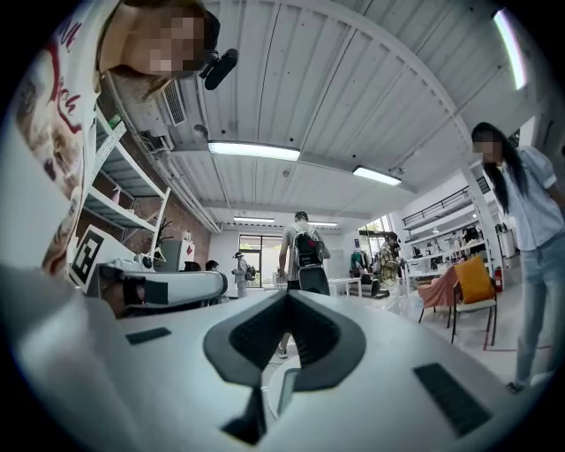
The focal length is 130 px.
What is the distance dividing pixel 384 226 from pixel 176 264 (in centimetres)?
770.0

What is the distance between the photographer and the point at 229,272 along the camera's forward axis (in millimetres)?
4600

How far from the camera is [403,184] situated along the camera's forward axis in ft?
8.642

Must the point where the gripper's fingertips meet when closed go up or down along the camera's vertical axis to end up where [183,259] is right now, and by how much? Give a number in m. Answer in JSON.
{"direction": "down", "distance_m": 0.541}

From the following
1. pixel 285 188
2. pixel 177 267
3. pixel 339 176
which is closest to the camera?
pixel 177 267

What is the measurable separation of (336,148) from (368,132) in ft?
1.881

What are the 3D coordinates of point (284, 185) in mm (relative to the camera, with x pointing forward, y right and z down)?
(2965, -58, -891)

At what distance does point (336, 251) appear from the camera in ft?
17.568

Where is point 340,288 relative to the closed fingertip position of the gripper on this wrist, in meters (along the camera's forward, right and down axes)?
(4.467, 2.034, 2.385)

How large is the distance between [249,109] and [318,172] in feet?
5.575

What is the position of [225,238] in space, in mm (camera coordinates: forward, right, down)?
(4935, -2440, 565)

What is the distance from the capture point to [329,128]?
1623 mm

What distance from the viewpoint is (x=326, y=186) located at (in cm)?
299.5

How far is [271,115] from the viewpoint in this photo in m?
1.448

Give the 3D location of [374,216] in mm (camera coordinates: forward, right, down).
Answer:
(4403, 3258, -291)

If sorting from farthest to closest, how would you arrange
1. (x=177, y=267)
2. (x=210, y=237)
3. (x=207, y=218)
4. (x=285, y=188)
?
1. (x=210, y=237)
2. (x=207, y=218)
3. (x=285, y=188)
4. (x=177, y=267)

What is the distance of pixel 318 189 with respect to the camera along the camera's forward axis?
10.193 ft

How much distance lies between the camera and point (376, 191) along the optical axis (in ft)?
10.079

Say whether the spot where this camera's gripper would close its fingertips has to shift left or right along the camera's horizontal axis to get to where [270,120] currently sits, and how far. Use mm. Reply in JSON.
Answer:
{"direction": "left", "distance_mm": 220}

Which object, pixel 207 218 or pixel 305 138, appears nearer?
pixel 305 138

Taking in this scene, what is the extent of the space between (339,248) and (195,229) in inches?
213.77

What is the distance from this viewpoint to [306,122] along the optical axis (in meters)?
1.554

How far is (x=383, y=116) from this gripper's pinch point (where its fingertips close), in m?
2.405

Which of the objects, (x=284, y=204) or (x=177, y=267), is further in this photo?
(x=284, y=204)

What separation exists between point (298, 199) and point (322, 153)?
161.1cm

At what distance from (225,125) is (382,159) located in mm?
2773

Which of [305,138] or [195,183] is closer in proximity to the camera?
[305,138]
